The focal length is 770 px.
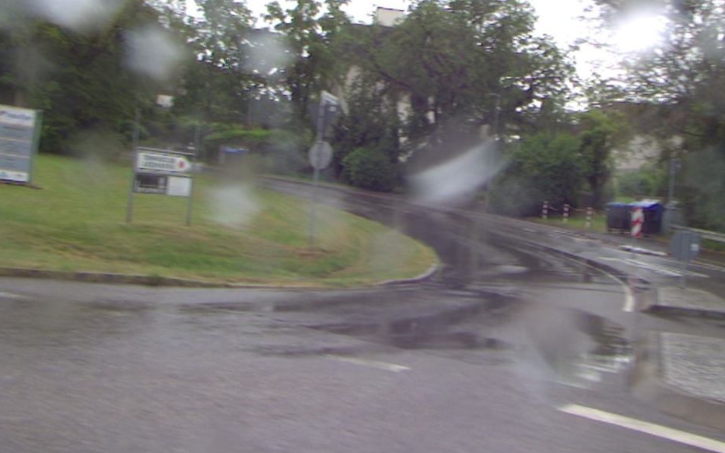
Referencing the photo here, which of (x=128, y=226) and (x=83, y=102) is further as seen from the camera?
(x=83, y=102)

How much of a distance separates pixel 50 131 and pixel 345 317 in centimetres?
3735

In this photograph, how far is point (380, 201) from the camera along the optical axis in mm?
49227

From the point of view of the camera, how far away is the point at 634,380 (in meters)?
6.87

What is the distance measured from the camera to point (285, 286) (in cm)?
1205

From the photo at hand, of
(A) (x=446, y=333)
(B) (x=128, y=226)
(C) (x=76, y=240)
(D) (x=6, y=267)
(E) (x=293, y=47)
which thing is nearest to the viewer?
(A) (x=446, y=333)

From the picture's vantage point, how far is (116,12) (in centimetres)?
4133

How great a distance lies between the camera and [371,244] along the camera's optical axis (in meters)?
21.3

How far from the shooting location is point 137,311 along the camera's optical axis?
8.16 meters

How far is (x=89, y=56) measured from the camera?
46103 millimetres

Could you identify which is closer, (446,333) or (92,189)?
(446,333)

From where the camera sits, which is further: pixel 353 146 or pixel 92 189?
pixel 353 146

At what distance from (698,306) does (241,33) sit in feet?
196

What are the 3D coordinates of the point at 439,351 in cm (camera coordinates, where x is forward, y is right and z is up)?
(782, 79, -123)

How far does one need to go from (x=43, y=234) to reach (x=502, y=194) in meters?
30.0

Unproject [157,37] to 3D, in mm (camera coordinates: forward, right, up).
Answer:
(43852, -11409, 10201)

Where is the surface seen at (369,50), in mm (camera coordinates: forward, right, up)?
(51310, 584, 11356)

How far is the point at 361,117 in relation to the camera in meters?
50.4

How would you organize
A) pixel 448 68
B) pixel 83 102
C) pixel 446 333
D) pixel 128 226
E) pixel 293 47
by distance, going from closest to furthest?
pixel 446 333
pixel 128 226
pixel 83 102
pixel 448 68
pixel 293 47

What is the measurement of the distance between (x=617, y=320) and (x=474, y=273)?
6.01 metres

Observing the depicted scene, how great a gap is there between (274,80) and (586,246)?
45.6m

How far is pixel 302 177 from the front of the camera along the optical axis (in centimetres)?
5911

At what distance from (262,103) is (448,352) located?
6585 centimetres
